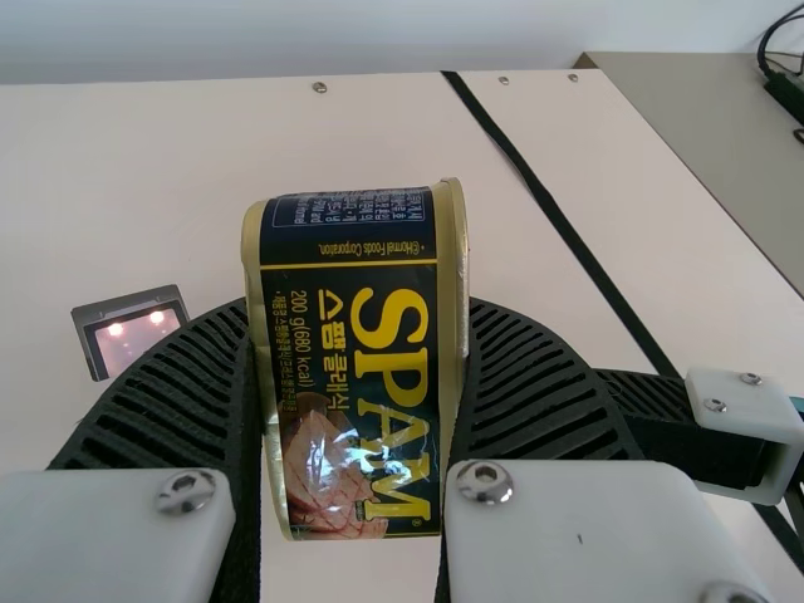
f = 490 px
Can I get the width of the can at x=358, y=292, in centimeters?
4.7 cm

